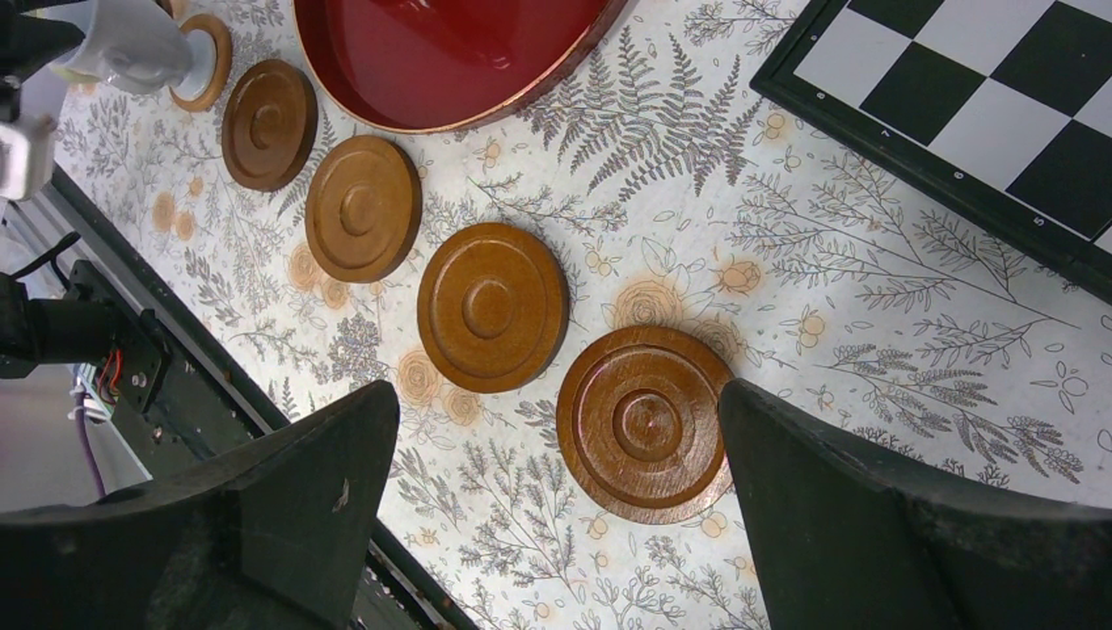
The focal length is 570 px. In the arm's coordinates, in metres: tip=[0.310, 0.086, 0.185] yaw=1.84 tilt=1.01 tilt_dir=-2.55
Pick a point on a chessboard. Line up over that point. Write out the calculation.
Chessboard: at (955, 85)
Spot straight below the gripper: (707, 373)
Error right in the image ~ 0.115 m
Error up in the image ~ 0.126 m
Image right, in the arm's axes = (cos(yaw), sin(yaw)) = (cos(1.84), sin(1.84)) = (-0.266, 0.964)
Image up, in the arm's axes = (-sin(yaw), cos(yaw)) = (-0.964, -0.266)
Move = error right * image right + error up * image up = 0.115 * (-0.266, 0.964) + 0.126 * (-0.964, -0.266) = (-0.152, 0.077) m
Goal = tip + move = (0.310, 0.086) + (-0.152, 0.077) = (0.158, 0.163) m
Length of the move = sqrt((-0.152)**2 + 0.077**2) = 0.170 m
Lined up to begin with (within 0.02 m)? 0.170 >= 0.02, so no
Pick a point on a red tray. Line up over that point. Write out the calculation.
Red tray: at (430, 66)
Spot straight below the gripper: (707, 373)
Error right in the image ~ -0.189 m
Error up in the image ~ 0.214 m
Image right, in the arm's axes = (cos(yaw), sin(yaw)) = (cos(1.84), sin(1.84)) = (-0.266, 0.964)
Image up, in the arm's axes = (-sin(yaw), cos(yaw)) = (-0.964, -0.266)
Move = error right * image right + error up * image up = -0.189 * (-0.266, 0.964) + 0.214 * (-0.964, -0.266) = (-0.156, -0.239) m
Goal = tip + move = (0.310, 0.086) + (-0.156, -0.239) = (0.154, -0.153) m
Length of the move = sqrt((-0.156)**2 + (-0.239)**2) = 0.285 m
Lined up to begin with (within 0.02 m)? 0.285 >= 0.02, so no
